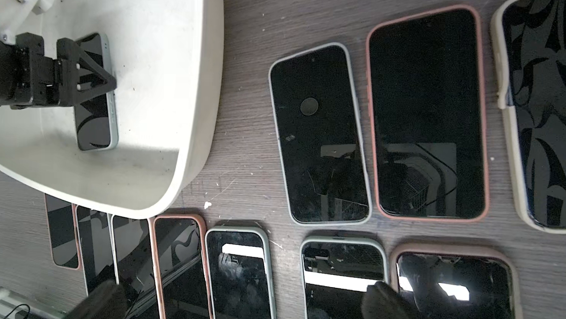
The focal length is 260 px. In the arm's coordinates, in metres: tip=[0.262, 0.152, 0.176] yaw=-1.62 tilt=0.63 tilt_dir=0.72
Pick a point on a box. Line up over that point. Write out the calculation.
Box: at (208, 33)
Where the gripper would land: (331, 200)
Offset right in the image: about -0.088 m
Offset up in the image: about 0.133 m
Image right, in the arm's axes = (cos(yaw), sin(yaw)) = (cos(-1.62), sin(-1.62)) = (-0.049, -0.999)
Image up, in the arm's axes = (-sin(yaw), cos(yaw)) = (0.999, -0.049)
Move = offset right * image right + offset up * image up = -0.088 * (-0.049, -0.999) + 0.133 * (0.999, -0.049) = (0.137, 0.081) m
Target = tip + move = (0.262, 0.152) + (0.137, 0.081) = (0.399, 0.233) m
Distance to move = sqrt(0.137^2 + 0.081^2) = 0.159 m
Lined up before the move (within 0.02 m)? 0.159 >= 0.02, so no
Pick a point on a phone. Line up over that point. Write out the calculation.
Phone: at (96, 129)
Where the gripper would land: (331, 200)
Offset right in the image: about -0.317 m
Offset up in the image: about 0.062 m
Image right, in the arm's axes = (cos(yaw), sin(yaw)) = (cos(-1.62), sin(-1.62)) = (-0.049, -0.999)
Image up, in the arm's axes = (-sin(yaw), cos(yaw)) = (0.999, -0.049)
Move = offset right * image right + offset up * image up = -0.317 * (-0.049, -0.999) + 0.062 * (0.999, -0.049) = (0.077, 0.314) m
Target = tip + move = (0.262, 0.152) + (0.077, 0.314) = (0.339, 0.466) m
Distance to move = sqrt(0.077^2 + 0.314^2) = 0.323 m
Lined up before the move (within 0.02 m)? 0.323 >= 0.02, so no
